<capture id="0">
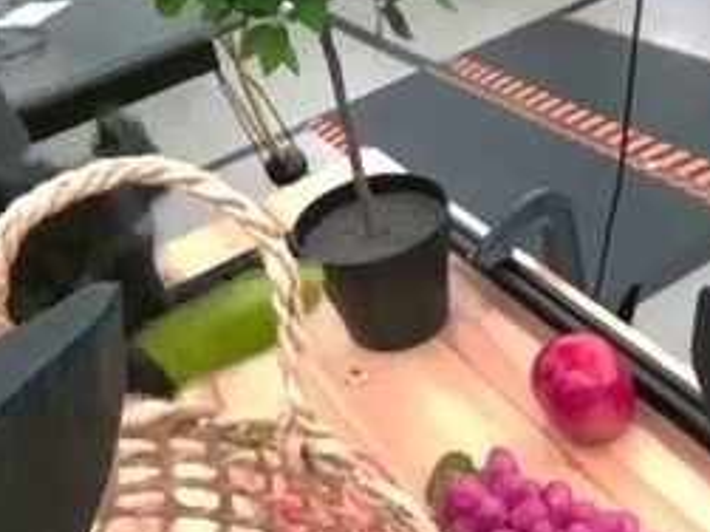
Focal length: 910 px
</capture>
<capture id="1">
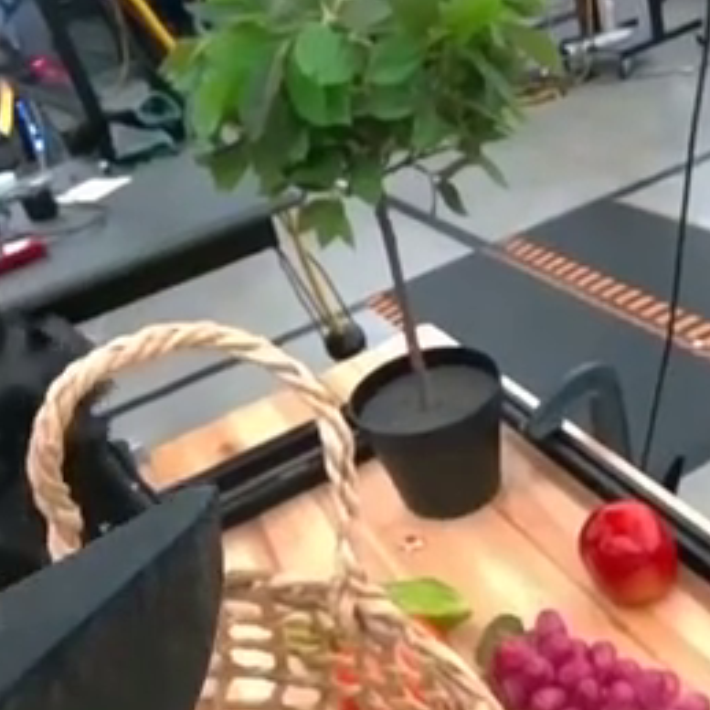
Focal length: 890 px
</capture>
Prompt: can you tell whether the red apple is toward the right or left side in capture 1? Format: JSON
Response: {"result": "right"}

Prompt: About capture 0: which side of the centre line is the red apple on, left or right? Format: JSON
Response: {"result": "right"}

